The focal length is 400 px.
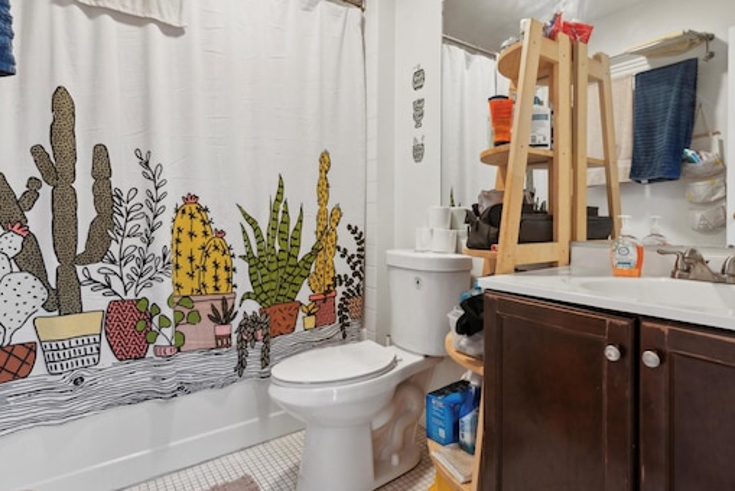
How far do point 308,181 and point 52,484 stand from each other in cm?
143

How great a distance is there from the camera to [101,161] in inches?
60.3

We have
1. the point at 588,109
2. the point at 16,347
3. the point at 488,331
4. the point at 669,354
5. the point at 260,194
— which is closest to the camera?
the point at 669,354

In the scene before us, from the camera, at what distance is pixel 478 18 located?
1.57 meters

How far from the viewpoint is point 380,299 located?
208 centimetres

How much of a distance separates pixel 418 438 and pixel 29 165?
1.83 metres

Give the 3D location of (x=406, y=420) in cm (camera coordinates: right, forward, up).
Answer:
(17, 164, -70)

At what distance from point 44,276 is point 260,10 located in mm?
1343

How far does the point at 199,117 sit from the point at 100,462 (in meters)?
1.34

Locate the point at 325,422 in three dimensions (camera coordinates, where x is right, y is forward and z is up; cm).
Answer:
(-13, 140, -59)

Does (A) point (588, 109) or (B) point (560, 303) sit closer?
(B) point (560, 303)

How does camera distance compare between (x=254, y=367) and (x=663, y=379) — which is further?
(x=254, y=367)

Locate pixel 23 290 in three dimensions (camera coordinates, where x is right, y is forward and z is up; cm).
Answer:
(-111, 143, -14)

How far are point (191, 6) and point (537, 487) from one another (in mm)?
2010

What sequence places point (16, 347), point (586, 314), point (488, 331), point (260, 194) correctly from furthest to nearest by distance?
point (260, 194) > point (16, 347) > point (488, 331) > point (586, 314)

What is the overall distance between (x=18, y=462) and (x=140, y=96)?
1318 mm

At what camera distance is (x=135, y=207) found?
1590mm

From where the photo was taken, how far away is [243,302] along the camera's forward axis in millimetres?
1815

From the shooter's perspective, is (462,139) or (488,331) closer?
(488,331)

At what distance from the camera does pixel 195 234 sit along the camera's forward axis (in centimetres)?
170

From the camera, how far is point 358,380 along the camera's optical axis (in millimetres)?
1384

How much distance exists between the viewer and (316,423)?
143 cm

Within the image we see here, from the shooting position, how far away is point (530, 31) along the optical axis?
1.06m
